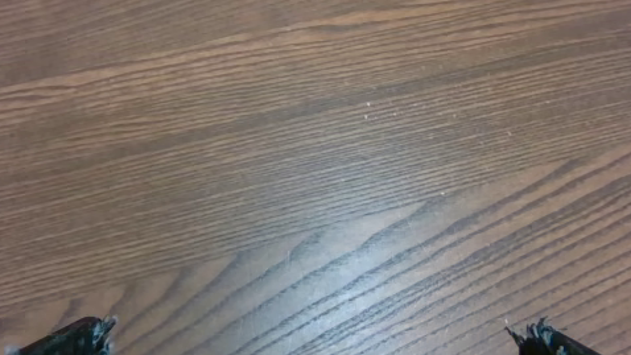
depth from camera for the surface at (532, 349)
In centimetres, please. No need to be exact. Leave out the unit.
9
I'd like to know the distance between the surface at (284, 250) and the surface at (324, 54). In centimetres, please. No need to be exact. Leave out the unit.
15
For the log: distance between the surface at (93, 128) and the surface at (132, 349) in centimetres? No need to be exact. Leave out the unit.
15
From this vantage point, how far off is the surface at (78, 4) in centimetres? No need to be exact. Leave out the unit.
33
Along the viewing direction, how far away is the surface at (132, 349) in centimetres? No need to be exact. Leave out the unit.
23
Estimate the distance between the camera and the surface at (333, 5). In centimetres, please. No need to be exact. Leave out the unit.
34
Distance of the surface at (532, 349) relative to the surface at (78, 4) in centimetres? No need to be exact. Leave out the unit.
37
Give me the depth of the surface at (93, 128). In centimetres, please. No need to be exact. Leave out the unit.
29
